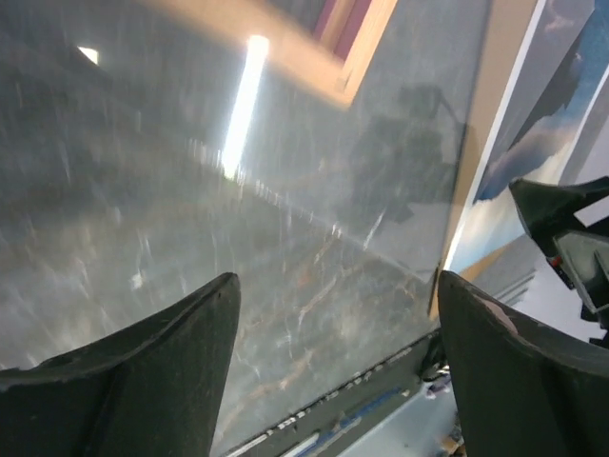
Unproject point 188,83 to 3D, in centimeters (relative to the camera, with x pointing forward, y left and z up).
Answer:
(15.4, 4.2, 5.3)

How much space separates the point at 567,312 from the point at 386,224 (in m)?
0.63

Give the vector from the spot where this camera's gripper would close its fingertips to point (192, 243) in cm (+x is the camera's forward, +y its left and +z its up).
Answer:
(4.1, 6.2, 1.2)

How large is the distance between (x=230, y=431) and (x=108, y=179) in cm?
20.4

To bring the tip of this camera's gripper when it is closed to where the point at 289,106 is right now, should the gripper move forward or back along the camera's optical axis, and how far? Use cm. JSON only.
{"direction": "forward", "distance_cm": 4.1}

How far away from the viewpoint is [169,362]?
0.09 meters

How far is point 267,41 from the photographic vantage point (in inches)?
6.14

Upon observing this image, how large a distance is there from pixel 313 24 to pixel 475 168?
229 millimetres

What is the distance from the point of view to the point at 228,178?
0.18 metres

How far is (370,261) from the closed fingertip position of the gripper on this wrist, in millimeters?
160

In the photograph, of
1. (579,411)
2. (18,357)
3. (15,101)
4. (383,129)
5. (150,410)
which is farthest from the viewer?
(383,129)

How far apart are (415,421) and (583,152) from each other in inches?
19.83

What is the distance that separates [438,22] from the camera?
0.23 meters

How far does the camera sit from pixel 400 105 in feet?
0.80

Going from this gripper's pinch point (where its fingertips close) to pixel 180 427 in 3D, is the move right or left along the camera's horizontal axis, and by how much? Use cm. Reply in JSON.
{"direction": "left", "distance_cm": 4.0}

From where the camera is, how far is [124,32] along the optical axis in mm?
133

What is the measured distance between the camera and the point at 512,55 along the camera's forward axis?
0.30m

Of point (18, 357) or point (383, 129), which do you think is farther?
point (383, 129)

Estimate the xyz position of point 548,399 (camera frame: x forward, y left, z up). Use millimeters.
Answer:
(66, -41, -29)

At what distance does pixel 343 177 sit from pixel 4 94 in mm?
157

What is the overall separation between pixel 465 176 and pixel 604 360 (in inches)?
11.63

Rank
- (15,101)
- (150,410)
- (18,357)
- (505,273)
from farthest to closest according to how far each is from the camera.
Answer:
1. (505,273)
2. (18,357)
3. (15,101)
4. (150,410)

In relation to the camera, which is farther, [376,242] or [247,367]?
[376,242]

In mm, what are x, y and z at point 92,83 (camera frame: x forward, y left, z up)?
(135, 66, 45)

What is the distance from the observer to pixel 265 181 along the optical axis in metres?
0.20

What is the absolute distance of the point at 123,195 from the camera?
0.518 feet
